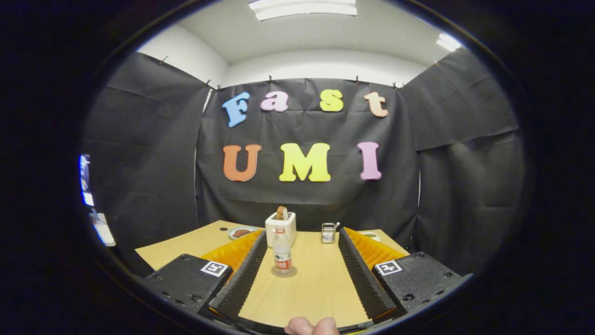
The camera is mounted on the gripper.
the white toaster near (291, 227) camera range	72 cm
lens-to-wooden table near (316, 284) distance	38 cm
the small metal cup near (328, 232) depth value	74 cm
measured depth of the spot at (366, 144)	102 cm
the spot at (256, 209) or the spot at (307, 63) farther away	the spot at (307, 63)
